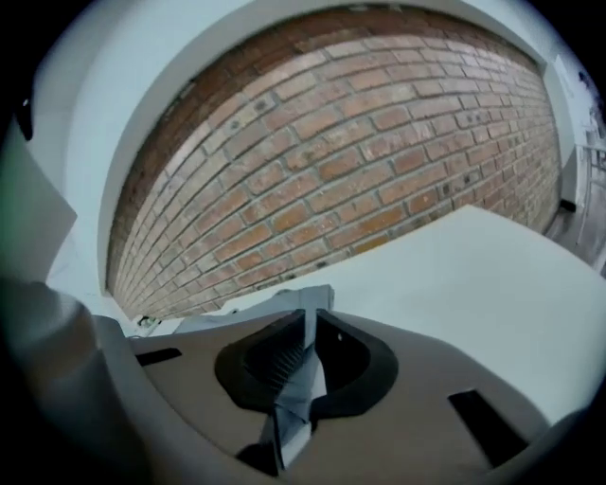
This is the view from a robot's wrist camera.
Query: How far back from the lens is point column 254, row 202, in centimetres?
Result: 37.2 cm
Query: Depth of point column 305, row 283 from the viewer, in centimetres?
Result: 33.6 cm
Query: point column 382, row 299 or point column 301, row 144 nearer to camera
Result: Point column 382, row 299
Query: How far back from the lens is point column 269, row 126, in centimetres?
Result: 29.4 cm
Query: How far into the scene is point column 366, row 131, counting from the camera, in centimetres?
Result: 28.7 cm
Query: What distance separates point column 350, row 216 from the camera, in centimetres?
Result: 37.2 cm
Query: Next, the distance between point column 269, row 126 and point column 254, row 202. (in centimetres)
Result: 20.3 cm
